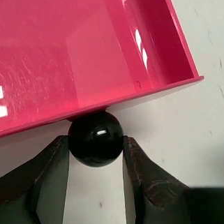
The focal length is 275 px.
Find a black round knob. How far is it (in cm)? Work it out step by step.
Location: (95, 139)
Endpoints: (69, 147), (122, 133)
Size in pixels = √((122 − 69)² + (147 − 133)²) = 55 px
Actual size ≈ 2.8 cm
Distance = focal length × actual size ÷ size in pixels = 275 × 2.8 ÷ 55 = 14.0 cm
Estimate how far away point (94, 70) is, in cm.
18.2
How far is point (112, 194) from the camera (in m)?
0.227
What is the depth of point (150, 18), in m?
0.196
